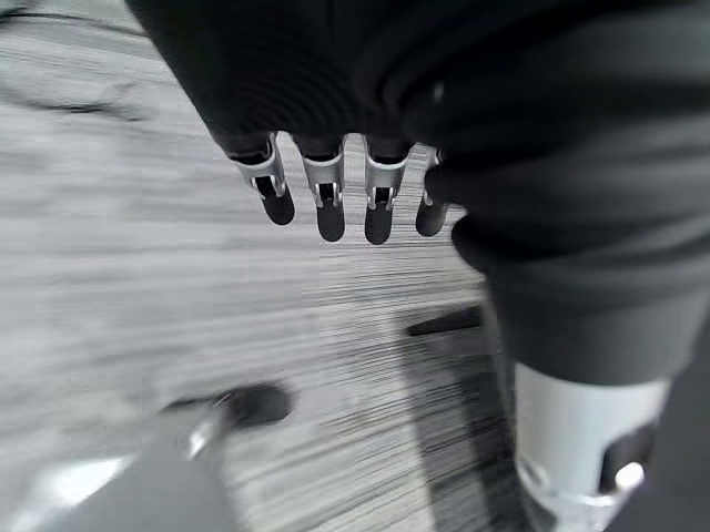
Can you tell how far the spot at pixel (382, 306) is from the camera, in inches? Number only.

28.0

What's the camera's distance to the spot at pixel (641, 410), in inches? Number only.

2.8

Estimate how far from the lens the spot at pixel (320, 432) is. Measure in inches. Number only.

23.5

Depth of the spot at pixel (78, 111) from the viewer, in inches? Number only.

21.0

